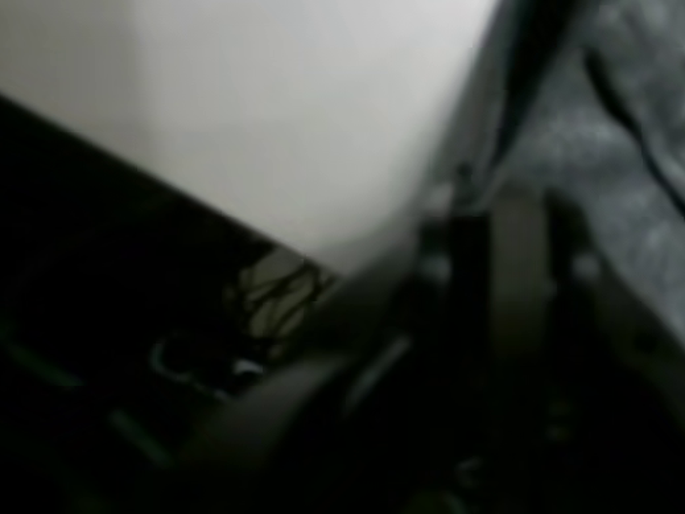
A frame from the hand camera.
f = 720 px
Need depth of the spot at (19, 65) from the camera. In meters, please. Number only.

0.189

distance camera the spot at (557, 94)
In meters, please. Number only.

0.178

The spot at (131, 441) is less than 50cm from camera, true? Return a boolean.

false

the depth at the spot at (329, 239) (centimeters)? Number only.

19.1

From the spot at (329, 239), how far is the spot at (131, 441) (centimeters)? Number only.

73.1

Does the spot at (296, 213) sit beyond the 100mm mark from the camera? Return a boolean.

true

